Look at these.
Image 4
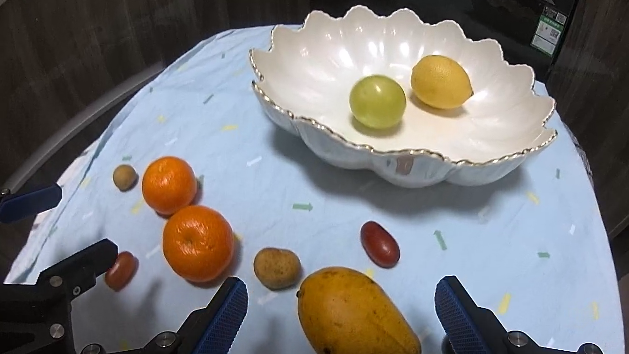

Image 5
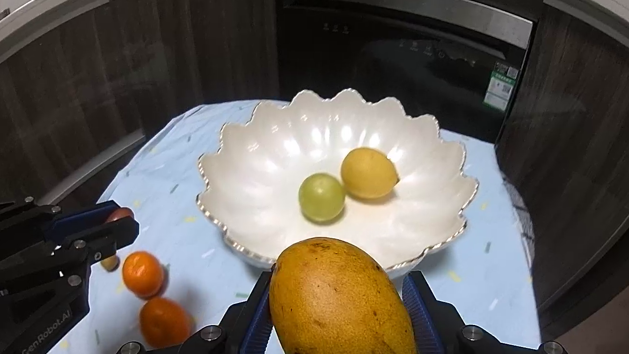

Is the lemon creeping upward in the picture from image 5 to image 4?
yes
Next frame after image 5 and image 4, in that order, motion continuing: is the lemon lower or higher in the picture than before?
higher
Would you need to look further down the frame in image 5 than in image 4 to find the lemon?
yes
